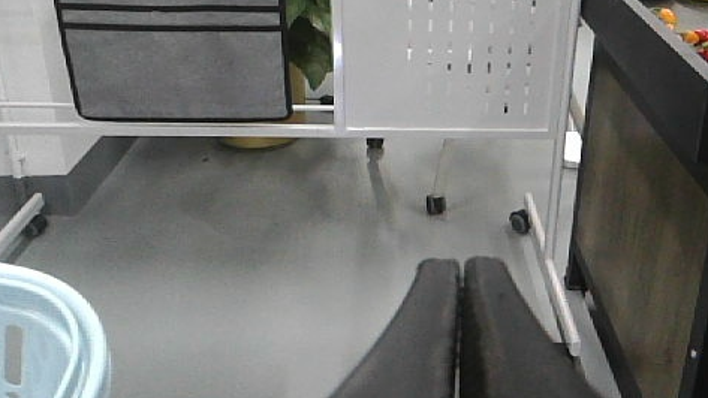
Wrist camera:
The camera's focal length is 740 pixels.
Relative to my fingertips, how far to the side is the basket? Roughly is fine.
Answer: left 18 cm
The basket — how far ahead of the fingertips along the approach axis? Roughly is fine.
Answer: 17 cm
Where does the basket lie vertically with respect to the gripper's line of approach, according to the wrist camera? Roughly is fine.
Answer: down 14 cm
